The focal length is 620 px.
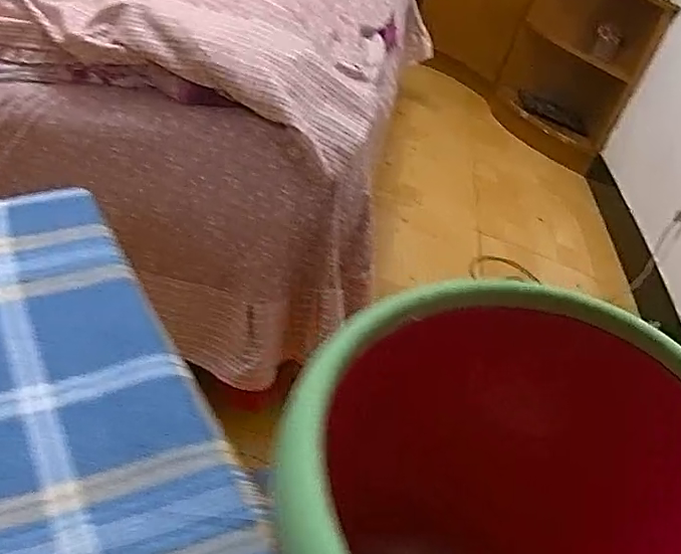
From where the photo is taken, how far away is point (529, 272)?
60.60 inches

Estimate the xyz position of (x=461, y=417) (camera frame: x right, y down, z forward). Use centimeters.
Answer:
(6.6, 7.6, 32.6)

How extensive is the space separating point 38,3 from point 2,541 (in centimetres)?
76.0

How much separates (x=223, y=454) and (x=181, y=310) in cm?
57.6

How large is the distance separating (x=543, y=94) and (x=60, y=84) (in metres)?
2.21

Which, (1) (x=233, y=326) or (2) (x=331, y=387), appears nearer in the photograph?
(2) (x=331, y=387)

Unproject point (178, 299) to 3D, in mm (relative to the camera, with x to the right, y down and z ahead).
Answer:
(-203, 22, 760)

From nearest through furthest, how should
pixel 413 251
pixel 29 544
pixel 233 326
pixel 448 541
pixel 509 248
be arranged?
pixel 29 544, pixel 448 541, pixel 233 326, pixel 413 251, pixel 509 248

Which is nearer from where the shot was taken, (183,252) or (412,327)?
(412,327)

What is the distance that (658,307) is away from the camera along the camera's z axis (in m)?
1.48

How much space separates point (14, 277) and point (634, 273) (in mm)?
1732

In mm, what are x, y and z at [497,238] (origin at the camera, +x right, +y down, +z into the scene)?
(421, -113, 1645)

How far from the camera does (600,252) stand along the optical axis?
178.6cm

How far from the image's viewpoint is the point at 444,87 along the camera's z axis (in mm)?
2652

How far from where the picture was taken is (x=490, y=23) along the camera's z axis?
102.65 inches

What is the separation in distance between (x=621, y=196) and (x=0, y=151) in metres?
1.85

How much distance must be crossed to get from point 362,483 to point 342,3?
1.00 metres

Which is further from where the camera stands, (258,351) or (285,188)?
(258,351)

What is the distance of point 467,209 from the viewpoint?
173.3cm

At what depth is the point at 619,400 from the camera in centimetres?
30.7

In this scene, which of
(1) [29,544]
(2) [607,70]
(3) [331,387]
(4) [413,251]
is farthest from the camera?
(2) [607,70]

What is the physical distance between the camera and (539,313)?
0.30 metres

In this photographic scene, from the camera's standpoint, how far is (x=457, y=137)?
2.19m
